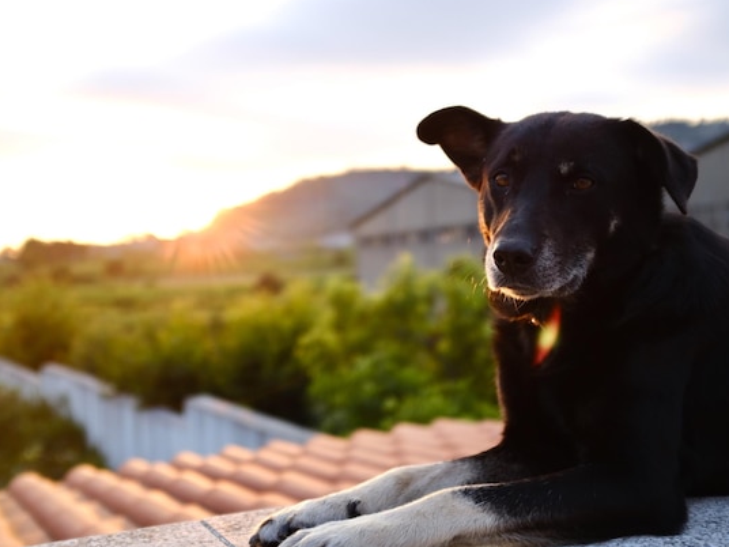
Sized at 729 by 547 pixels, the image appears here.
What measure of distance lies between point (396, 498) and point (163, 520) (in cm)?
185

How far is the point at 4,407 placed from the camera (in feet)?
53.1

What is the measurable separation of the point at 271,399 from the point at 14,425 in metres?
6.92

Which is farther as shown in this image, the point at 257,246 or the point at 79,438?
the point at 257,246

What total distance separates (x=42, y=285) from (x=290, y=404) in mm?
10628

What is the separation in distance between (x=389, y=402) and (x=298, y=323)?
9.49 feet

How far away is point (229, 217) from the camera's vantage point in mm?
19256

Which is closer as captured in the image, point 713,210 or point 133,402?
point 713,210

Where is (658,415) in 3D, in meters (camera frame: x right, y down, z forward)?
(0.77, 0.37, 2.11)

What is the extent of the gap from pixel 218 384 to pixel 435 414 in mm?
4343

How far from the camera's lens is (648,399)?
2128 mm

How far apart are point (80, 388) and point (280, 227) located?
108 ft

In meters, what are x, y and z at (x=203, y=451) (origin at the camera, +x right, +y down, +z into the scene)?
(-2.28, 2.51, 11.52)

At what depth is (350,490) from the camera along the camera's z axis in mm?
2351

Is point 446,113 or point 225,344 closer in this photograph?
point 446,113

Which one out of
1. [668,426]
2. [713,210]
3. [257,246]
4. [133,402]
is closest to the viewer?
[668,426]

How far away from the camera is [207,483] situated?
4.55m

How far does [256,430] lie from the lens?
32.4 ft

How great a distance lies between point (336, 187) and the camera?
4293 cm

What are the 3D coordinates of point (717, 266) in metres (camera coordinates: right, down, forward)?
(1.03, -0.02, 2.36)

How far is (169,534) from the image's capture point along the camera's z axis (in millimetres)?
2203

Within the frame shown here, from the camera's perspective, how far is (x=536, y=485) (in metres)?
2.01

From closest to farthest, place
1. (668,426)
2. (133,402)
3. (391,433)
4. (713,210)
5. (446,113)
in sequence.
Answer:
(668,426)
(446,113)
(391,433)
(713,210)
(133,402)
